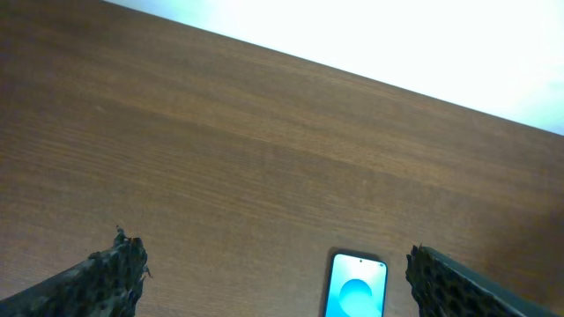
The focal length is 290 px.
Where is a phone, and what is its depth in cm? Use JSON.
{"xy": [355, 291], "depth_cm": 36.5}
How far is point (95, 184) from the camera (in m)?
0.360
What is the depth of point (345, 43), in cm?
40.0
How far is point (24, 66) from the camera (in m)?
0.384
